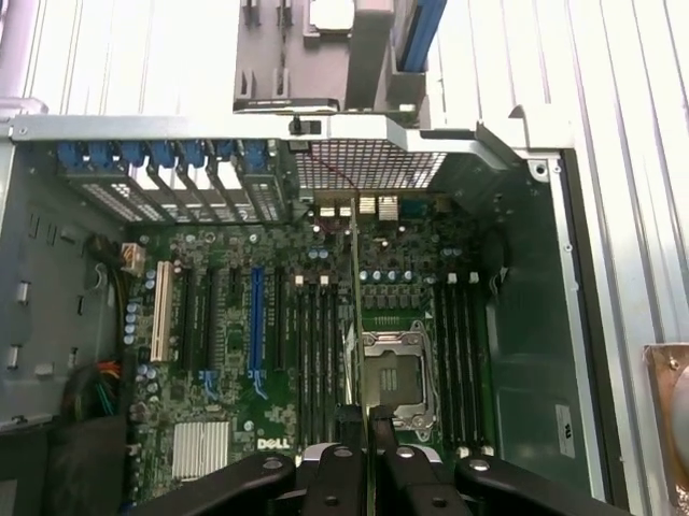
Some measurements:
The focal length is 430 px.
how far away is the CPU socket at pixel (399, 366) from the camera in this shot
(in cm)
Approx. 36.9 cm

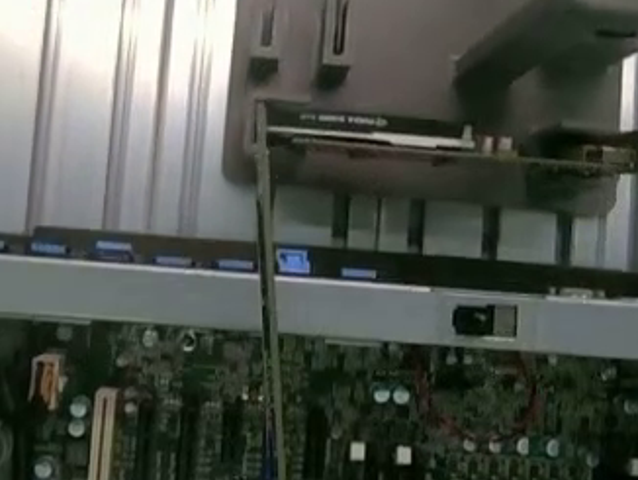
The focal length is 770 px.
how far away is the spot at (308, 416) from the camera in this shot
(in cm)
Approx. 37.8 cm

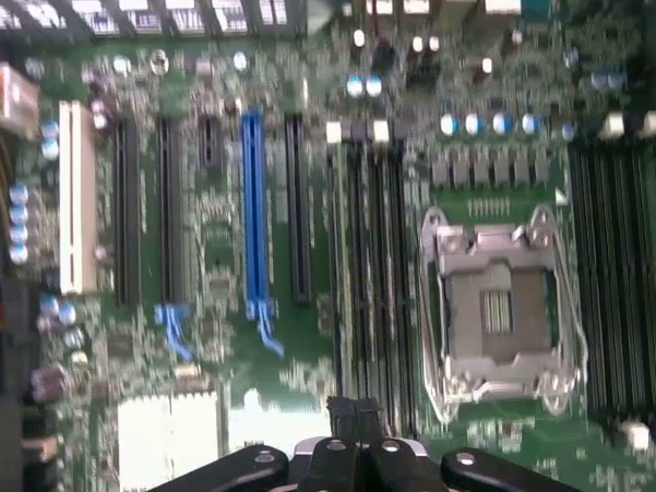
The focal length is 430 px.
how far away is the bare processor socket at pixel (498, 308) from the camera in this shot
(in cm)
Approx. 20.7 cm

